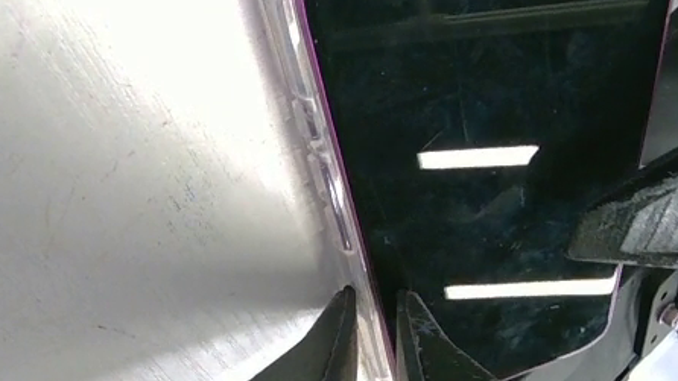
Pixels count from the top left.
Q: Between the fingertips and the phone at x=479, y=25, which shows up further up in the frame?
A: the phone at x=479, y=25
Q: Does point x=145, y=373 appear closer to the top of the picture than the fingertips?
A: no
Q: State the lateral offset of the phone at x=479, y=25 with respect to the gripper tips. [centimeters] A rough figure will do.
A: right 2
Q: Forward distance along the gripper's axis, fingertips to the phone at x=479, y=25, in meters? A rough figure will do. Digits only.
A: 0.02
